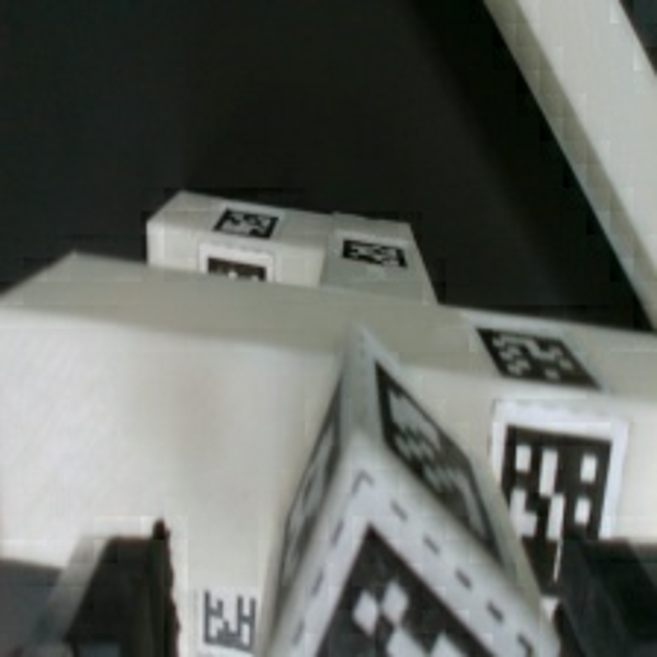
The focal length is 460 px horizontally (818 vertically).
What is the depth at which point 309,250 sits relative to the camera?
0.536 ft

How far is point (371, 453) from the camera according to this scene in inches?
2.40

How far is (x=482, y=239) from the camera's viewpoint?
0.179m

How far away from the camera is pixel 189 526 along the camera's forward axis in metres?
0.096

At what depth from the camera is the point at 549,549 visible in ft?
0.316

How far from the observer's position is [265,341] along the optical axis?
9.4cm

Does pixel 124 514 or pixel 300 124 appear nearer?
pixel 124 514

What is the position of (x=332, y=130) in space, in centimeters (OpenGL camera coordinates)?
(0.0, 4.1, -17.7)

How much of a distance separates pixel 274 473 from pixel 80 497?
0.135 feet

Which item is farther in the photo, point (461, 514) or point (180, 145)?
point (180, 145)

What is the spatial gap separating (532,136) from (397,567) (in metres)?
0.140

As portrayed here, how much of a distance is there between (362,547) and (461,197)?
0.131m

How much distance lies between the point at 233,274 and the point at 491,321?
9.3 centimetres

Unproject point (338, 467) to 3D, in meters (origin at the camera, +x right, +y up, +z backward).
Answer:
(0.001, -0.011, -0.063)

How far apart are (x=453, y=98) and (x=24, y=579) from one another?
224mm

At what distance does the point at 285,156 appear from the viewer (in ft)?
0.588

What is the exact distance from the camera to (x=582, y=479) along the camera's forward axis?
0.094 meters

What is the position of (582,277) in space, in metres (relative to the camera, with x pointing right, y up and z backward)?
(0.096, 0.010, -0.179)

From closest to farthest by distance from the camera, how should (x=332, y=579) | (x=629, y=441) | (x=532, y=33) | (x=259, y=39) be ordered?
1. (x=332, y=579)
2. (x=629, y=441)
3. (x=532, y=33)
4. (x=259, y=39)

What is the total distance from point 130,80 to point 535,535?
0.165 meters

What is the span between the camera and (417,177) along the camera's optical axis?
177 millimetres

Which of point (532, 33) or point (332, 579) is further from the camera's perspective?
point (532, 33)

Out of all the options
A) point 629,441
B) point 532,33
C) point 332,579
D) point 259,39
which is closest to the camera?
point 332,579
